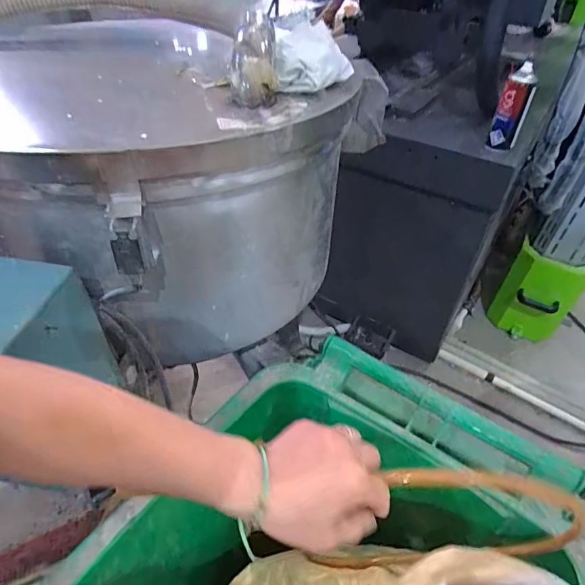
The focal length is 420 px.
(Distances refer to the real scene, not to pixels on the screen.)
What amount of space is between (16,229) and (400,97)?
1015 millimetres

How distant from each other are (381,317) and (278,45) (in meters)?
1.056

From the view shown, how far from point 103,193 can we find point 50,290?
0.115m

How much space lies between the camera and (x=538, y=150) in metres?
1.098

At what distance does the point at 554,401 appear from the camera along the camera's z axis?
1.347 m

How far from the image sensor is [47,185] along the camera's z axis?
42.0 cm

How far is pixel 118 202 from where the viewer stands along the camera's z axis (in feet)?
1.405

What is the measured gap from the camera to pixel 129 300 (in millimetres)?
546

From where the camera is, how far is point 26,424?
0.237 metres

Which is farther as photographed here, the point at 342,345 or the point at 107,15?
the point at 107,15

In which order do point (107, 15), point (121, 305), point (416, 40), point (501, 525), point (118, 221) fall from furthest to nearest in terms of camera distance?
point (416, 40), point (107, 15), point (121, 305), point (501, 525), point (118, 221)

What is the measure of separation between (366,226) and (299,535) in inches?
41.41

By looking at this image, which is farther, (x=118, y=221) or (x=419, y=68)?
(x=419, y=68)

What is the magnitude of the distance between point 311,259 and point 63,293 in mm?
372

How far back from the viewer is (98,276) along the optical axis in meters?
0.540

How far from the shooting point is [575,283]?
4.488 feet

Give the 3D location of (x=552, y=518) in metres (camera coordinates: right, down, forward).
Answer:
(0.275, 0.238, 0.444)

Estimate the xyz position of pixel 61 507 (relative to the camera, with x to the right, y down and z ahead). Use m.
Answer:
(-0.589, 0.547, 1.071)

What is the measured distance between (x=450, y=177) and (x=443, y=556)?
0.891 meters

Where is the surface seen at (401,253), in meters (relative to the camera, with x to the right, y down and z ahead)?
(0.332, -0.119, 1.285)

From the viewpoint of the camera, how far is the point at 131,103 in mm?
653

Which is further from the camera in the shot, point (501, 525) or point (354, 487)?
point (501, 525)

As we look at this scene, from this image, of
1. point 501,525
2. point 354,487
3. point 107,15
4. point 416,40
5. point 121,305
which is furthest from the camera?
point 416,40
